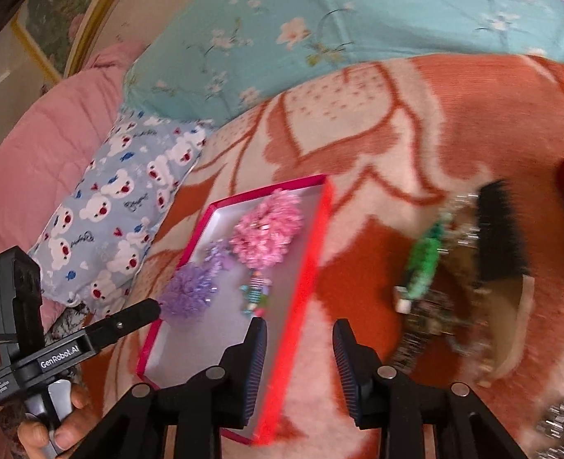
### The spot at (394, 151) and the spot at (139, 116): which one is nearer to the camera?
spot at (394, 151)

### Camera-wise, the spot at (163, 310) or the spot at (300, 163), which is closer?
spot at (163, 310)

### I'd like the distance from the camera to the spot at (150, 115). Report lengths in centimetres. Digits only.
57.5

### Of the spot at (355, 105) and the spot at (381, 137), which lies nearer to the camera?
spot at (381, 137)

### Give me the direct distance from the spot at (394, 151) to the spot at (139, 116). Report lengths in centimetres. Digits only.
63.4

### How much is the distance from the spot at (163, 310) to the spot at (381, 137)? Report lengths in centimetres. Digits only.
36.7

